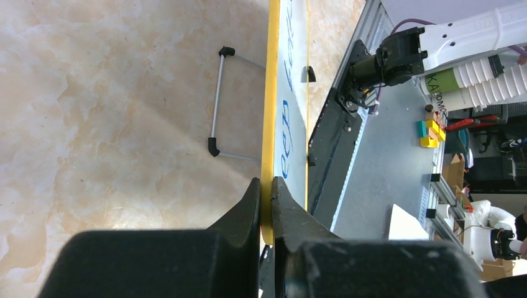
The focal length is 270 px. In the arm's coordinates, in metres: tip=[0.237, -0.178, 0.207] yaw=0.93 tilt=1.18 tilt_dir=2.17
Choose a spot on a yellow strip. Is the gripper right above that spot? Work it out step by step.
Yellow strip: at (271, 67)
Going straight down, the gripper lands at: (159, 192)
Offset right in the image ~ -0.003 m
Offset up in the image ~ 0.066 m
Image right, in the arm's axes = (cos(yaw), sin(yaw)) = (cos(0.93), sin(0.93)) = (0.598, 0.802)
Image up, in the arm's axes = (-sin(yaw), cos(yaw)) = (-0.802, 0.598)
Move = offset right * image right + offset up * image up = -0.003 * (0.598, 0.802) + 0.066 * (-0.802, 0.598) = (-0.055, 0.037) m
Goal = tip + move = (0.237, -0.178) + (-0.055, 0.037) = (0.182, -0.141) m
Distance to move = sqrt((-0.055)**2 + 0.037**2) = 0.066 m
Lined up (within 0.02 m)? 0.066 >= 0.02, so no
